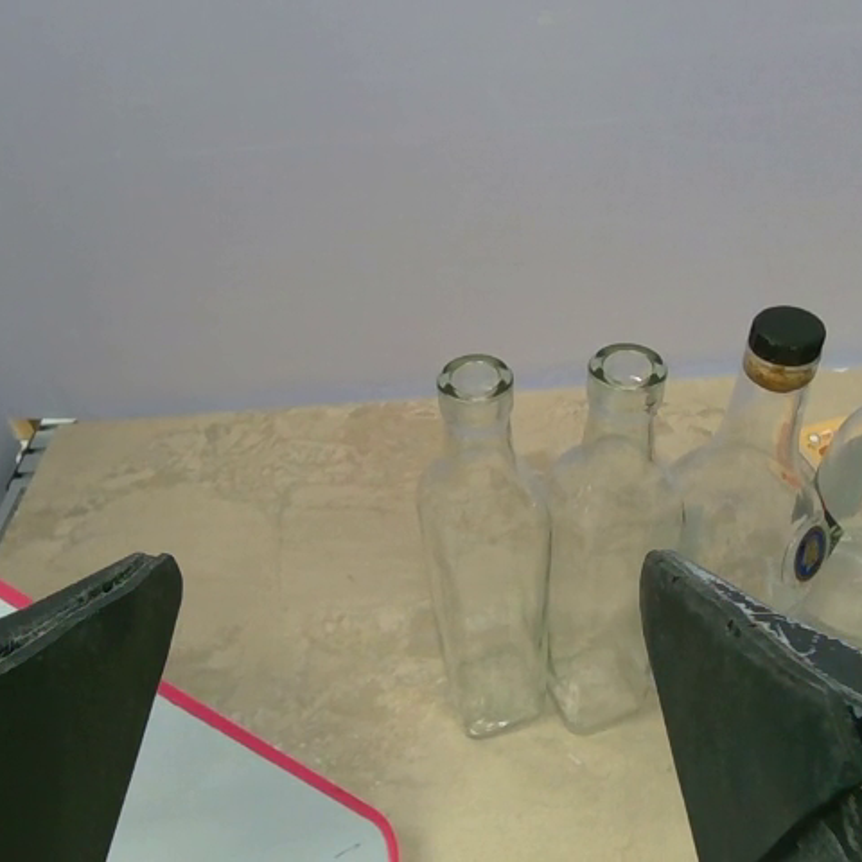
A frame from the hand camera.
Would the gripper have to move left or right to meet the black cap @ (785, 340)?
right
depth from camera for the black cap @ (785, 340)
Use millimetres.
307
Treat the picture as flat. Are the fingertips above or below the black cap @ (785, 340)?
below
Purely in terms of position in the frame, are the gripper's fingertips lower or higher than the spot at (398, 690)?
higher
